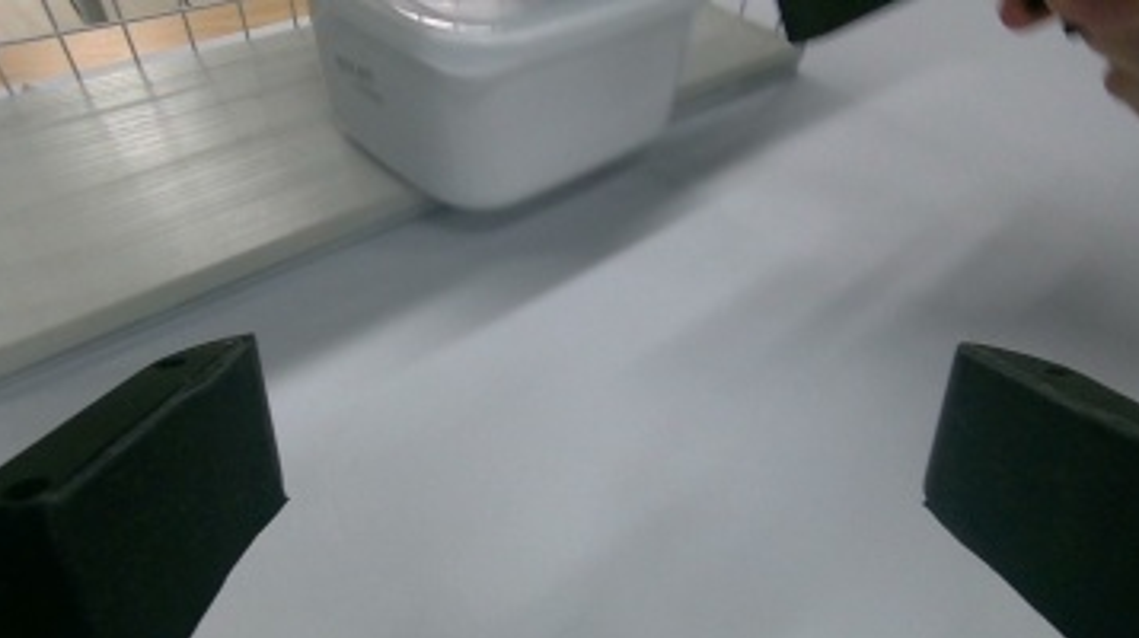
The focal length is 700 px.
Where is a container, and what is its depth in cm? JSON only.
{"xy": [496, 94], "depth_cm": 21.5}
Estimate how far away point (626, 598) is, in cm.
17.1
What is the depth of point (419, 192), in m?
0.255
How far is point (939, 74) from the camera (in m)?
0.389
